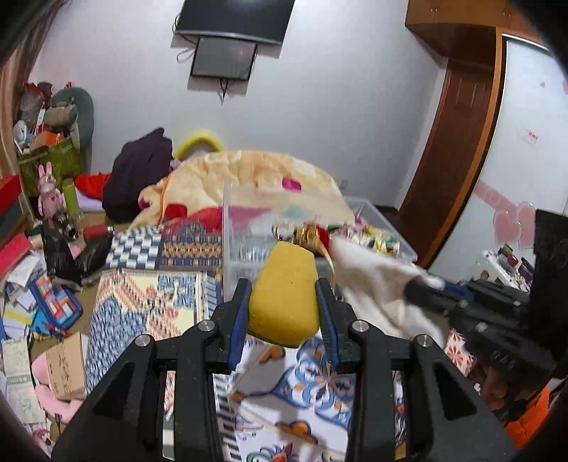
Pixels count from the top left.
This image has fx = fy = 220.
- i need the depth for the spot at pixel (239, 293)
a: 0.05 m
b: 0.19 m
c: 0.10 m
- c
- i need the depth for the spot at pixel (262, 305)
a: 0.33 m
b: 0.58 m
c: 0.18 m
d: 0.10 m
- d
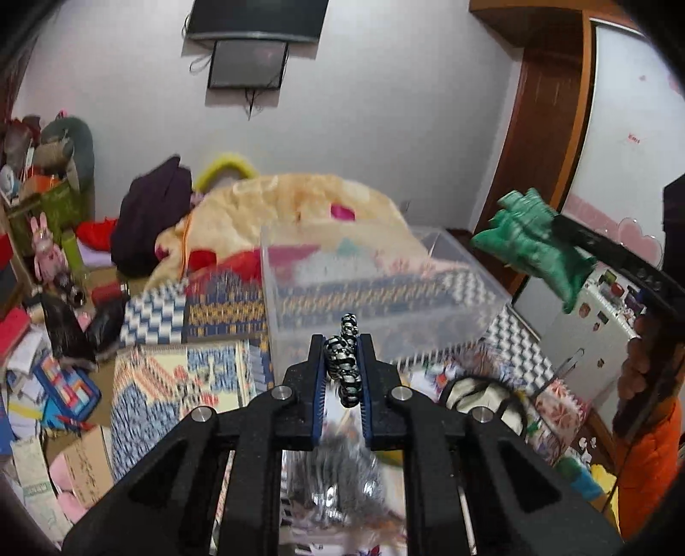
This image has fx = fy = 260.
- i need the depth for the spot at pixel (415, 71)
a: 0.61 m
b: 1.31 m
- b
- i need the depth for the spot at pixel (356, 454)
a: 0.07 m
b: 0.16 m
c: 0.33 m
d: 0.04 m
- b
